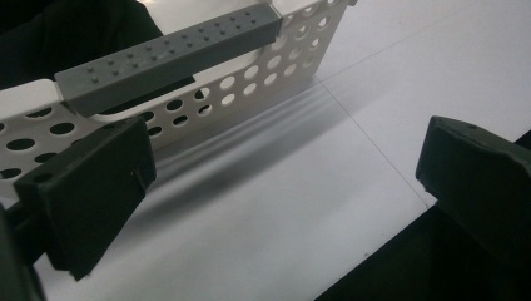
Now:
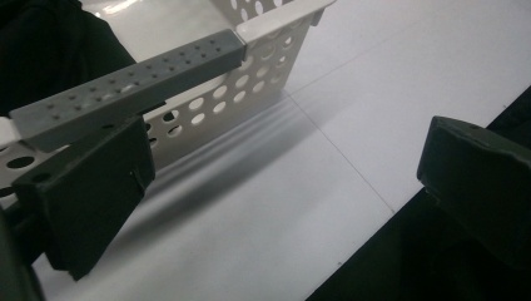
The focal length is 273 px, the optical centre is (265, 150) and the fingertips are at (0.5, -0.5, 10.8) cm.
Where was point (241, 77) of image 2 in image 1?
[273, 57]
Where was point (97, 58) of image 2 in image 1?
[133, 37]
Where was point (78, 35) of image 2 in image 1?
[117, 15]
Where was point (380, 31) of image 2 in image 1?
[420, 19]
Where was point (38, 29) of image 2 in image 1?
[82, 6]
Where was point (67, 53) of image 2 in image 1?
[106, 32]
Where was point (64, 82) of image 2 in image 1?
[104, 52]
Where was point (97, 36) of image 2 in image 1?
[134, 19]
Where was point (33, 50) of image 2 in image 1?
[76, 27]
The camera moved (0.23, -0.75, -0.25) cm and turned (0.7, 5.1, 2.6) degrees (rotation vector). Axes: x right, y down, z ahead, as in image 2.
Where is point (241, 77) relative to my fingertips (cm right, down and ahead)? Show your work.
Match in image 1: (273, 57)
Lens distortion: small
Corrected for the turn = (273, 57) rotated by (-0.7, -5.1, -2.6) degrees = (245, 61)
Parallax in y = 61 - 77 = -16 px
Pixels from centre = 61 - 150 = -89 px
Depth = (focal length · move down - pixels from centre · move ahead) / parallax = (273 · (-0.75) - (-89) · (-0.25)) / (-16) = (-204.75 - 22.25) / (-16) = -227 / (-16) = 14.2 cm
Right of the camera = (x - centre x) · depth / focal length = (241 - 265) · 14.2 / 273 = -1.2 cm
Down from the camera = (y - centre y) · depth / focal length = (77 - 150) · 14.2 / 273 = -3.8 cm
From the fingertips = (right, down, depth) - fingertips = (-1.2, -3.8, 14.2) - (0.5, -0.5, 10.8) = (-1.7, -3.3, 3.4) cm
If I closed now, would that point be between the fingertips? no
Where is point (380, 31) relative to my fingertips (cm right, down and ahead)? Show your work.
Match in image 1: (420, 19)
Lens distortion: small
Corrected for the turn = (420, 19) rotated by (-0.7, -5.1, -2.6) degrees = (383, 23)
Parallax in y = 23 - 31 = -8 px, too small to triangulate
Estimated depth ≈ 24.6 cm
Right of the camera = (x - centre x) · depth / focal length = (380 - 265) · 24.6 / 273 = 10.4 cm
Down from the camera = (y - centre y) · depth / focal length = (31 - 150) · 24.6 / 273 = -10.7 cm
From the fingertips = (right, down, depth) - fingertips = (10.4, -10.7, 24.6) - (0.5, -0.5, 10.8) = (9.9, -10.2, 13.8) cm
If I closed now, would that point be between the fingertips? no
